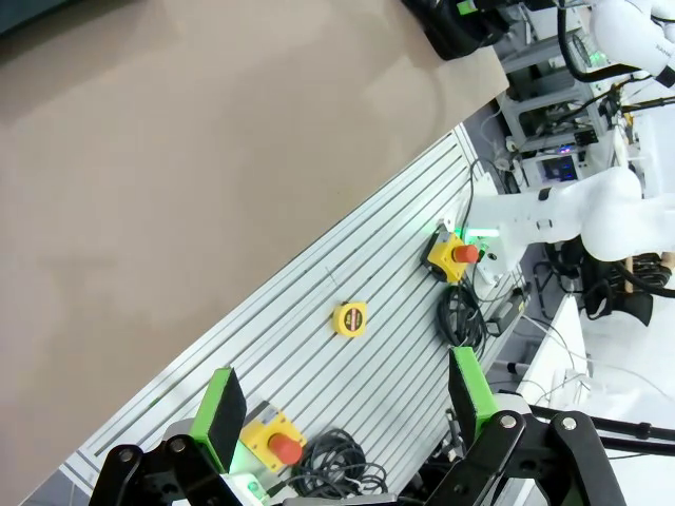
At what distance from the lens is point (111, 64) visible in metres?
0.314

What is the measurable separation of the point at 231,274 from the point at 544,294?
2.959m

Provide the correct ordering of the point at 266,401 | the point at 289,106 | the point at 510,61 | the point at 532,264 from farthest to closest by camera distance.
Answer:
1. the point at 532,264
2. the point at 510,61
3. the point at 266,401
4. the point at 289,106

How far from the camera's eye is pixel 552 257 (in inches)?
105.82

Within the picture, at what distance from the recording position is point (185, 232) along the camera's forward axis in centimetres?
37.0

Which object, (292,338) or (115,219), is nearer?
(115,219)

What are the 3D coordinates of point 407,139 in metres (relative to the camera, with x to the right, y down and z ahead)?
(0.106, -0.184, 0.565)

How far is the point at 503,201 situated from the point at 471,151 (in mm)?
185

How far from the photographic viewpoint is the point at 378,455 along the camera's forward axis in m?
0.703

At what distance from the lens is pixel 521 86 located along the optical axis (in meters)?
2.357

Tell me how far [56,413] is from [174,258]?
0.672 ft

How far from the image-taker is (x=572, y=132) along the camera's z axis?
2.211 m

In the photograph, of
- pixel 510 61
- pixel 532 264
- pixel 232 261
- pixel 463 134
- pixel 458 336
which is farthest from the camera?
pixel 532 264

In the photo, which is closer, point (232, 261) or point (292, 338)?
point (232, 261)

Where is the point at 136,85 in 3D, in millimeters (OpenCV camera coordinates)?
(-210, -181, 333)

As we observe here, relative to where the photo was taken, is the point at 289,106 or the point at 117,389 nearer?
the point at 117,389

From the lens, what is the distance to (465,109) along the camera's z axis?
666mm

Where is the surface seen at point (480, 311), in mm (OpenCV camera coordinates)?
(328, 120, 844)

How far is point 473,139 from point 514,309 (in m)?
1.607

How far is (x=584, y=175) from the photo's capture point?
2327 mm

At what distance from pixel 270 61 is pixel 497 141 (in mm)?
2389

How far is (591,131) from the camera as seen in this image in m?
2.088

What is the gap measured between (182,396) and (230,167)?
32.7 cm
